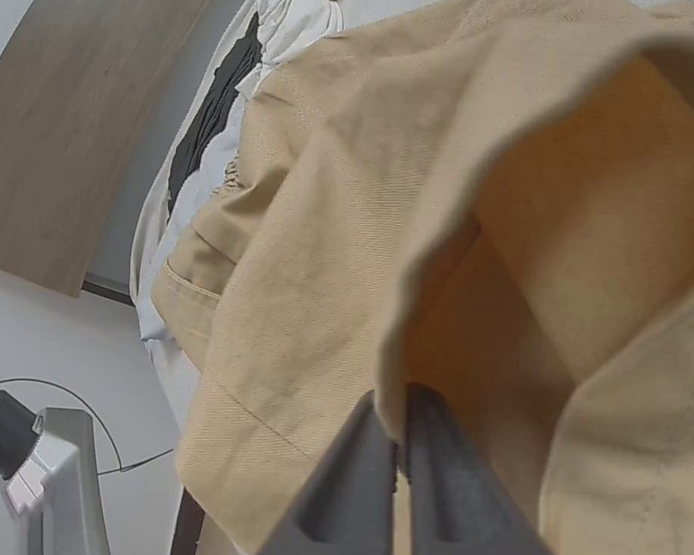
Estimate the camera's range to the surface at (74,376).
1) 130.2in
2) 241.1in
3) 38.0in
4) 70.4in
3
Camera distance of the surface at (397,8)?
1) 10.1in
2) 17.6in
1
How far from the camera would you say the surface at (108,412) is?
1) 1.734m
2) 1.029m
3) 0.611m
2
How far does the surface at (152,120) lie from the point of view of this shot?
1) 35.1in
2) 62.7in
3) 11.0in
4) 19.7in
1
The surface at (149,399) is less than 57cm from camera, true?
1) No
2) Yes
1
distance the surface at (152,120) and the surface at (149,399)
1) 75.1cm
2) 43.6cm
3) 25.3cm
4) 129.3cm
1
